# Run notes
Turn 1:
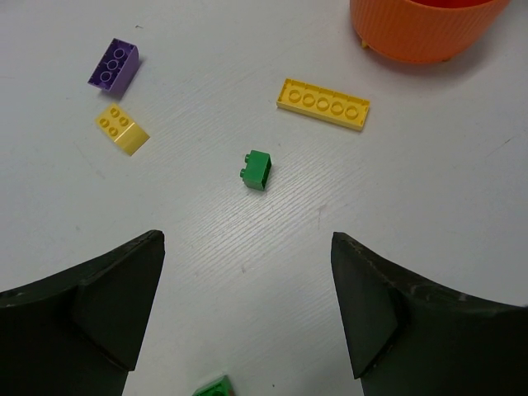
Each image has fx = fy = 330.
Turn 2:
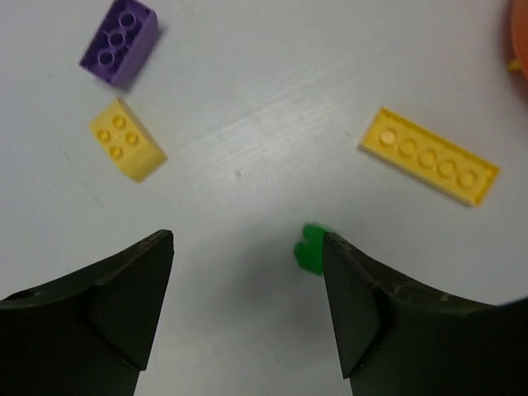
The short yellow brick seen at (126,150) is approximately 3.4 cm in width.
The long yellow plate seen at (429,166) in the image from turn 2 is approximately 3.3 cm in width.
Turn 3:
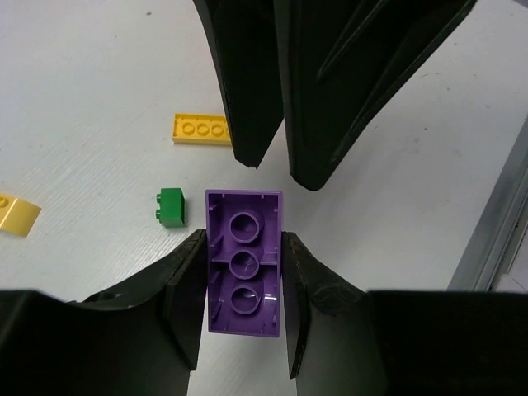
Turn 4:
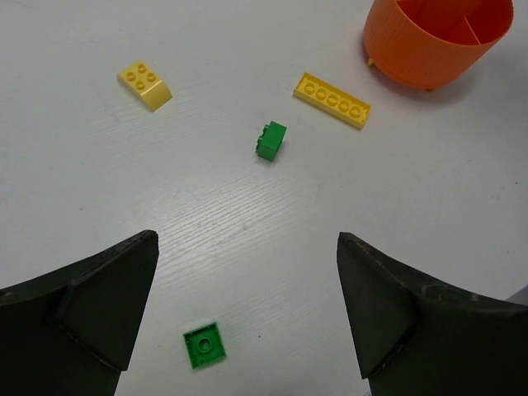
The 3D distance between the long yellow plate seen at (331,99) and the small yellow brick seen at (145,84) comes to 22.4 cm.
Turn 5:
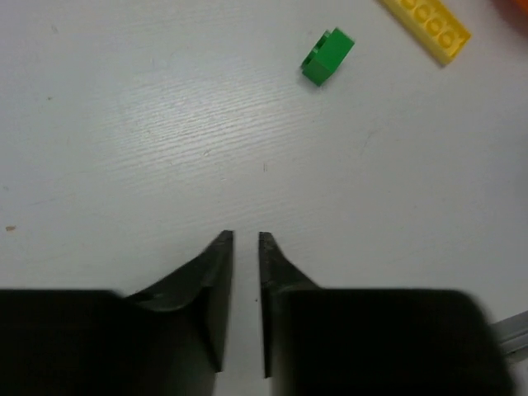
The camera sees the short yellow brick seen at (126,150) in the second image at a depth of 24.5 cm.
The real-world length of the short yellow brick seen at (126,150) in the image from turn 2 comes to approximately 5.8 cm.
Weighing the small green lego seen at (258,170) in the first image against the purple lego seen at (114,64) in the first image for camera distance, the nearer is the small green lego.
